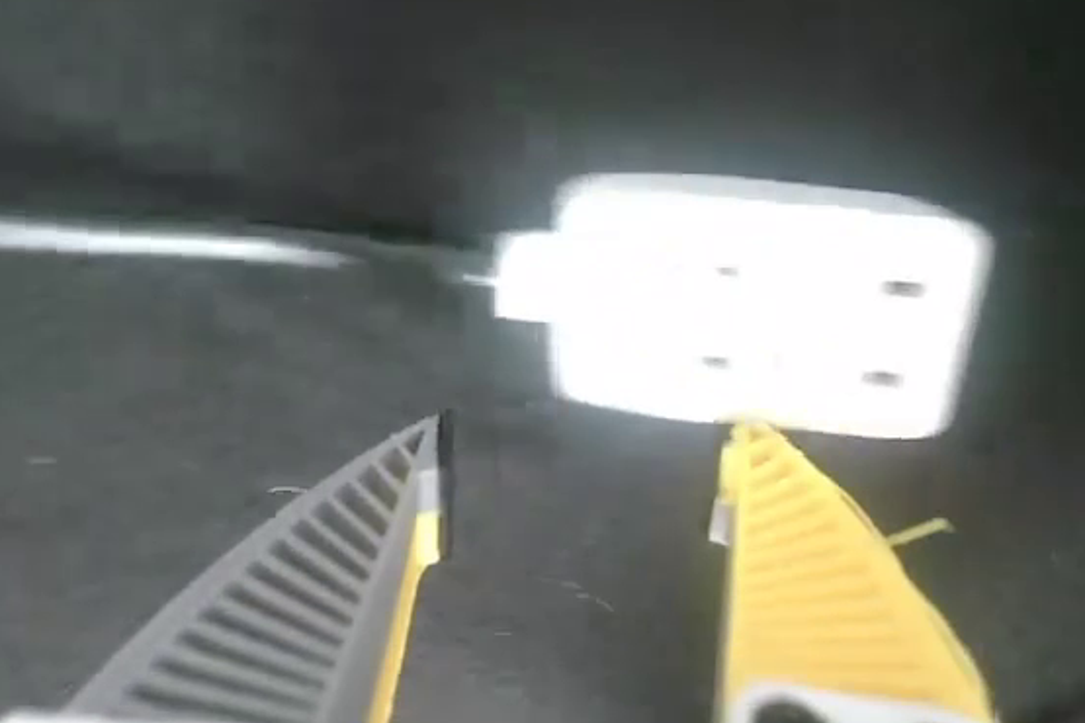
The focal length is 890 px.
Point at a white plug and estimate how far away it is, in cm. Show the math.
Location: (702, 299)
Endpoints: (495, 279), (974, 323)
Span in pixels = √((974 − 495)² + (323 − 279)²) = 481 px
Actual span ≈ 7.5 cm
Depth = focal length × actual span / span in pixels = 890 × 7.5 / 481 = 13.9 cm
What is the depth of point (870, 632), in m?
0.086
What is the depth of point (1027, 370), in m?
0.145
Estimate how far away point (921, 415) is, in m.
0.144
